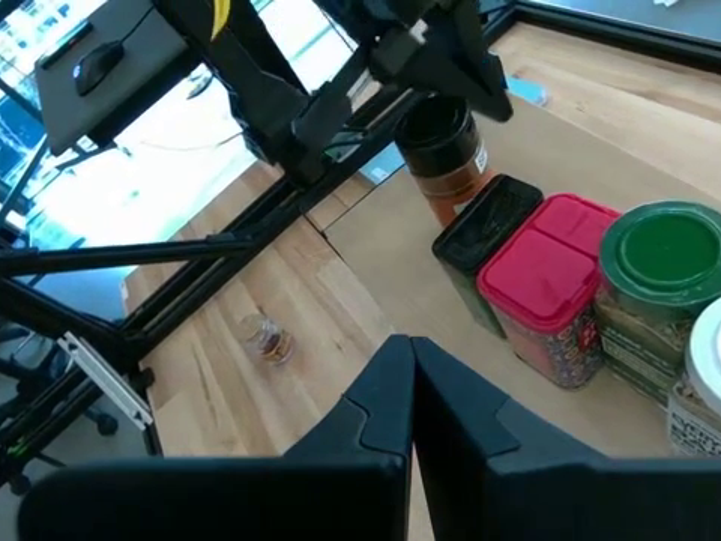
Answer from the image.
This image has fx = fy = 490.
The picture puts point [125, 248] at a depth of 59.0 cm.
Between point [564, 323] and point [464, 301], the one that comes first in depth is point [564, 323].
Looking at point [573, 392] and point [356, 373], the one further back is point [356, 373].
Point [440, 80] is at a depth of 27.6 cm.
